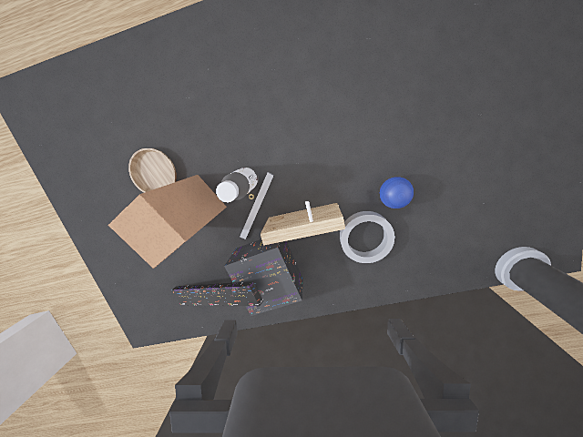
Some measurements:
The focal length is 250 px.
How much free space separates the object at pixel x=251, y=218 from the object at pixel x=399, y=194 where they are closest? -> 20 centimetres
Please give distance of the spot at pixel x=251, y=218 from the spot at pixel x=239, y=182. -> 14 centimetres
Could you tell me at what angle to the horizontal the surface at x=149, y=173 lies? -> 0°
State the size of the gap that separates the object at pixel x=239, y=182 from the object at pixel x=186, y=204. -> 5 centimetres
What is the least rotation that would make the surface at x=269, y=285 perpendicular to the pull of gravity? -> 0°
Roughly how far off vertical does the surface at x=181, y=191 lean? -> 0°
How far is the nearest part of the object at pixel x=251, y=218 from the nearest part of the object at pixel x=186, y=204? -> 5 centimetres
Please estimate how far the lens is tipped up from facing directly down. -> 19°
